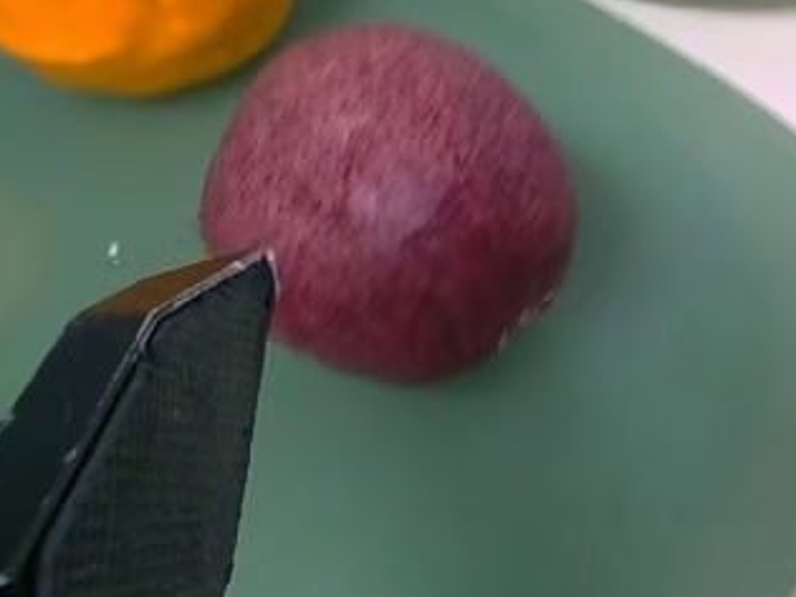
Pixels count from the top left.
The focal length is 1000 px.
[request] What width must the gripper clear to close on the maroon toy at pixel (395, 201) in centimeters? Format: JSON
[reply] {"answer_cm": 6.0}
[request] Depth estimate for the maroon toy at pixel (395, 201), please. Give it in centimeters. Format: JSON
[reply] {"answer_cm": 14.9}
